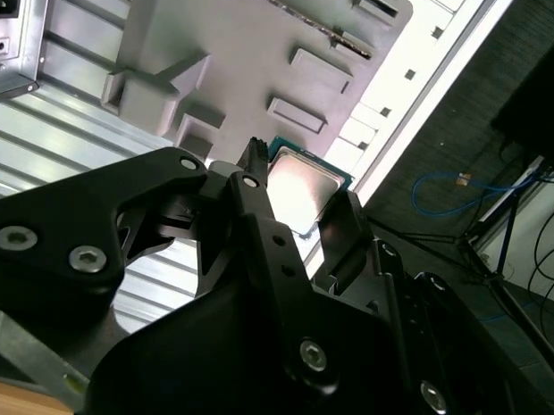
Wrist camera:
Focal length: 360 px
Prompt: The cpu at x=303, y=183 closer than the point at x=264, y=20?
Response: yes

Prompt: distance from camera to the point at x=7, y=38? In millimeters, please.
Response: About 290 mm from the camera.

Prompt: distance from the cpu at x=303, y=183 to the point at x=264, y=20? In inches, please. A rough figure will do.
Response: Around 9 in.

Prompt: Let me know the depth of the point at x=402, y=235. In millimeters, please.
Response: Depth: 1363 mm.

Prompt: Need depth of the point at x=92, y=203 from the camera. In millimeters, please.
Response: Somewhere near 78 mm.

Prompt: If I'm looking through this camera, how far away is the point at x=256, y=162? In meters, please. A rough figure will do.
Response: About 0.13 m.

